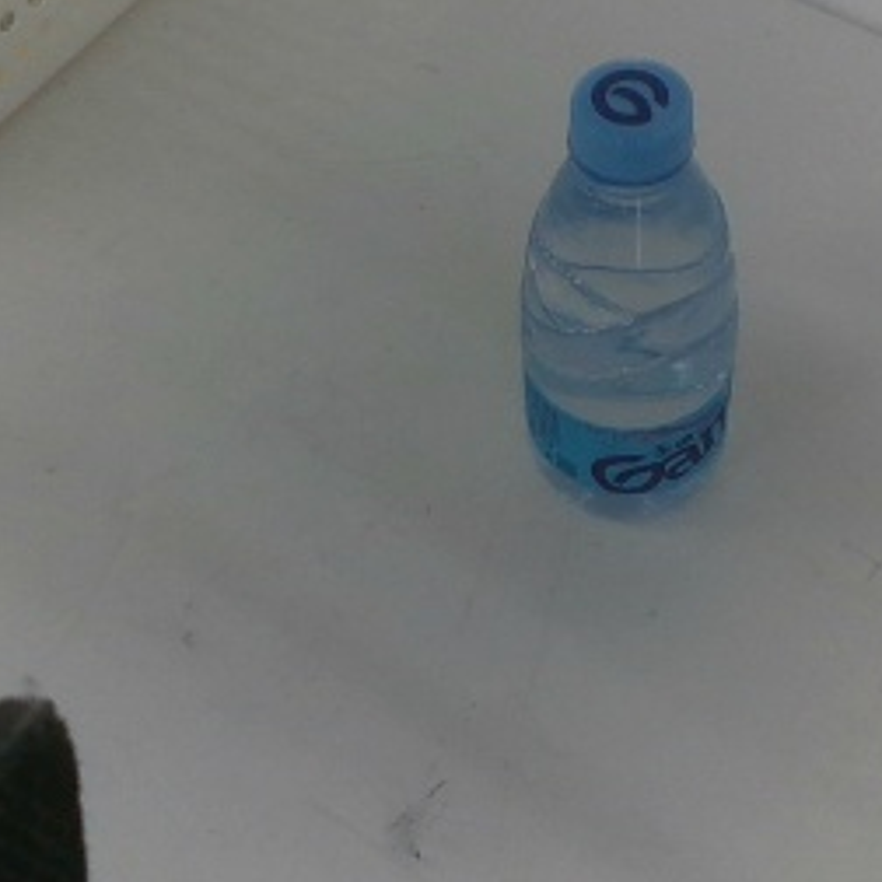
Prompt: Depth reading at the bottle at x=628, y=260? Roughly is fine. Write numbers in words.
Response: four hundred twenty millimetres

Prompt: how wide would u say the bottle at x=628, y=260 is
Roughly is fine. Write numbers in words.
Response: fifty-nine millimetres

